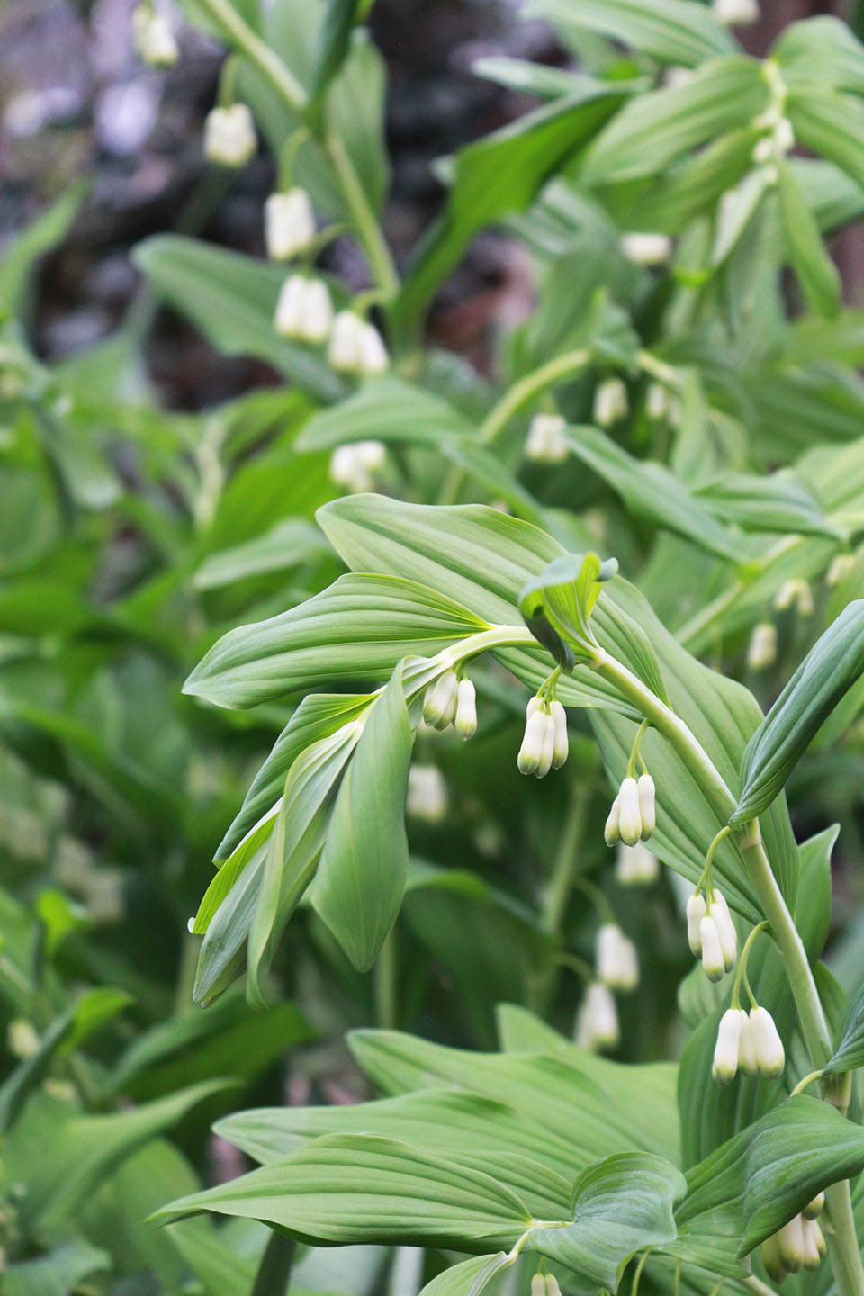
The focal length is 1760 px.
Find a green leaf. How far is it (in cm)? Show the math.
Location: (369, 1196)
Endpoints: (165, 1207), (525, 1207)
Size in pixels = 525 − 165 = 360 px
True size ≈ 9.2 cm
Distance = focal length × true size ÷ size in pixels = 1760 × 9.2 ÷ 360 = 45.0 cm
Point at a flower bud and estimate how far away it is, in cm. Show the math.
Location: (724, 928)
Endpoints: (715, 886), (731, 969)
Size in pixels = √((731 − 715)² + (969 − 886)²) = 85 px
True size ≈ 2.2 cm
Distance = focal length × true size ÷ size in pixels = 1760 × 2.2 ÷ 85 = 45.6 cm
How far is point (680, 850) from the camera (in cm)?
48.2
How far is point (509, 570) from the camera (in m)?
0.470
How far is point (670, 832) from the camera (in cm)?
48.4
